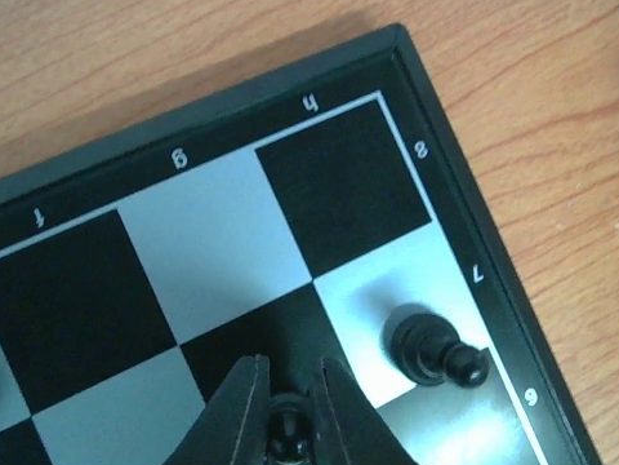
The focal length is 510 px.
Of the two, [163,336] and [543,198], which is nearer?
[163,336]

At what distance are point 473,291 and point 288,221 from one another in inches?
1.83

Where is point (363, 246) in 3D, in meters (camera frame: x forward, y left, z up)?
(0.114, -0.012, -0.003)

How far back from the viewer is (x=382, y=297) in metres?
0.115

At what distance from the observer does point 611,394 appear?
145mm

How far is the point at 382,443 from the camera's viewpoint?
6.4cm

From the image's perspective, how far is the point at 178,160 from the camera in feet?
0.349

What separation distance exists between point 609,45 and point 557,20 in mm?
18

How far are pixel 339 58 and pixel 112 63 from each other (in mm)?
56

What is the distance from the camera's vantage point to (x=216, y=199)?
108mm

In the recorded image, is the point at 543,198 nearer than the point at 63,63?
No

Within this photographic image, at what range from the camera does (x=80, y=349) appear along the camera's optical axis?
0.332 ft

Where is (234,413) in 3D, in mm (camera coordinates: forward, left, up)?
(71, 11, -25)

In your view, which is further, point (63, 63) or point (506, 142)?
point (506, 142)

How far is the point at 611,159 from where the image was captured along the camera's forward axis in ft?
0.485

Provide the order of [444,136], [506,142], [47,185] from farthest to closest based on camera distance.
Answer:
[506,142] → [444,136] → [47,185]

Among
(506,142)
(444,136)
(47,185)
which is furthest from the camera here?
(506,142)

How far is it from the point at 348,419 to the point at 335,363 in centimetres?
1.9

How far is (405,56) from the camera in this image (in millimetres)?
118

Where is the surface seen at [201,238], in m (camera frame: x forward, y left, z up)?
(0.107, 0.023, -0.001)

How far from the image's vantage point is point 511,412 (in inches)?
4.76

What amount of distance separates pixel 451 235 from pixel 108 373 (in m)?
0.081

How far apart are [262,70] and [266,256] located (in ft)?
0.164
